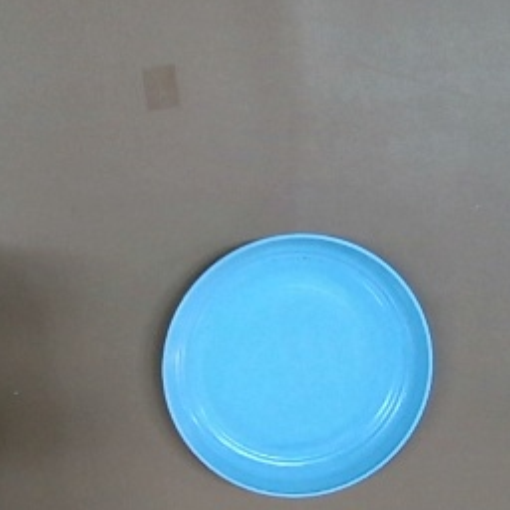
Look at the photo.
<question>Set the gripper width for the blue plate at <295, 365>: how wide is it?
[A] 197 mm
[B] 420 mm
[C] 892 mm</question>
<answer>[A] 197 mm</answer>
